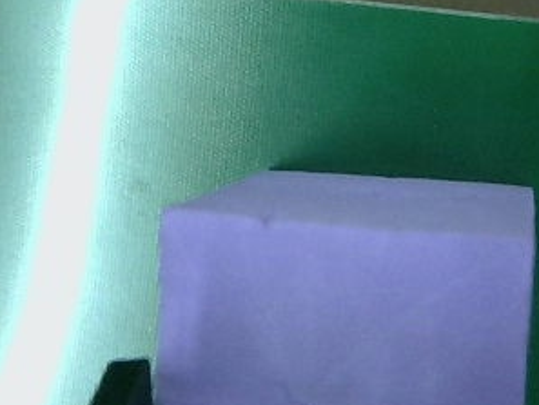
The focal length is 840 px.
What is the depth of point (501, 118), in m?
0.179
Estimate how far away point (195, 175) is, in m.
0.197
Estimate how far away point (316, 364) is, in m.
0.135
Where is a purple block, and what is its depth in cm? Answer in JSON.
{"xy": [347, 315], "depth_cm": 13.4}
